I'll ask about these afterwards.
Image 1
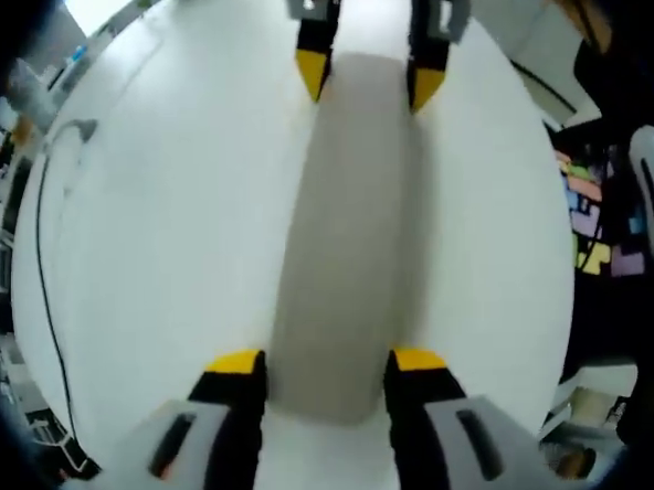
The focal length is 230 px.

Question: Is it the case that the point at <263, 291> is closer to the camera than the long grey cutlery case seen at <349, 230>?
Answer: No.

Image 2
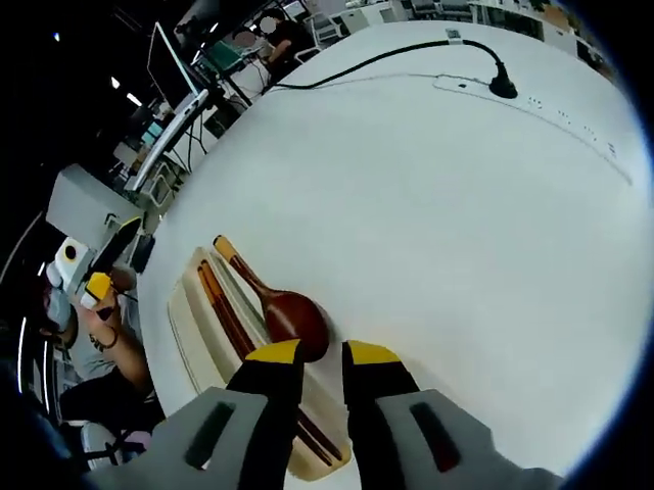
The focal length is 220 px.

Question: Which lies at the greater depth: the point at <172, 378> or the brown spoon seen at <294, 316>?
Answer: The point at <172, 378>.

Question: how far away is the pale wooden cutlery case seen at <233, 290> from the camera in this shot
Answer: About 185 mm.

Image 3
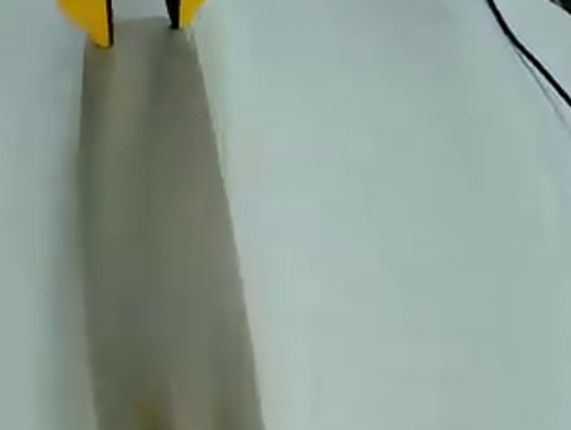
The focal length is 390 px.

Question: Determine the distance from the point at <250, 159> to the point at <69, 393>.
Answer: About 133 mm.

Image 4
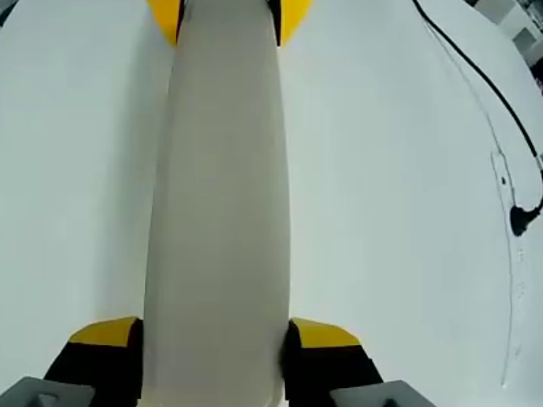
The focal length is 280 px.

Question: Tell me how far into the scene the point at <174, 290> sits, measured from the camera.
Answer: About 90 mm.

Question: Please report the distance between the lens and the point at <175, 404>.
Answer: About 77 mm.

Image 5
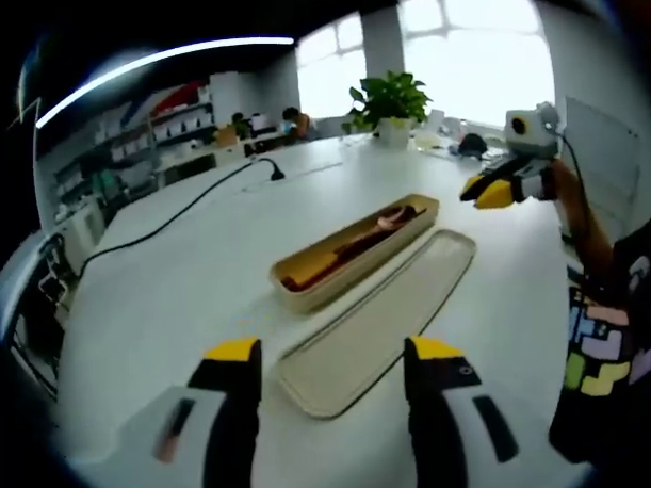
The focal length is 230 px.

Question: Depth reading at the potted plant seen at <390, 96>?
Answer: About 768 mm.

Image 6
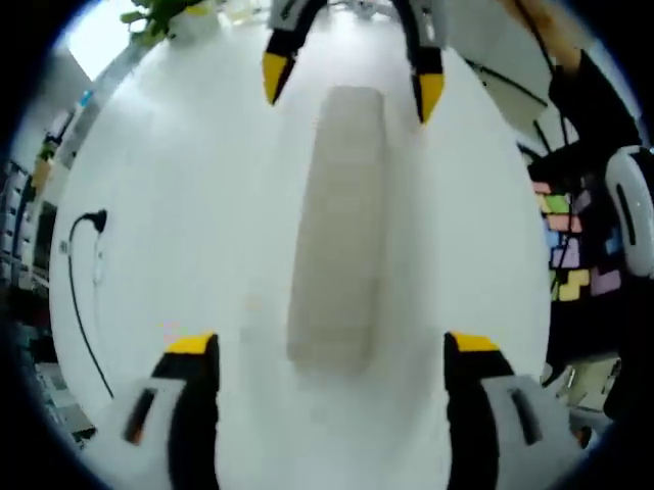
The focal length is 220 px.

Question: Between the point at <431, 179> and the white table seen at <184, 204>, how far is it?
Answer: About 238 mm.

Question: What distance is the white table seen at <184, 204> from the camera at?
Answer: About 174 mm.

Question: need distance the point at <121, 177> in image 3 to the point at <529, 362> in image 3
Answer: About 231 mm.

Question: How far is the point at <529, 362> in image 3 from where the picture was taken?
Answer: About 184 mm.

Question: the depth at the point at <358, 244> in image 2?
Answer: About 151 mm.

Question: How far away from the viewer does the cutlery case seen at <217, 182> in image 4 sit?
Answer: About 104 mm.

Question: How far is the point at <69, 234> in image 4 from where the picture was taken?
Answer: About 141 mm.

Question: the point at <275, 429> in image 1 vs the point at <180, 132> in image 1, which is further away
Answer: The point at <180, 132> in image 1.

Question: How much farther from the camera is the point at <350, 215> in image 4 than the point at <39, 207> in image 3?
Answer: 39 mm.

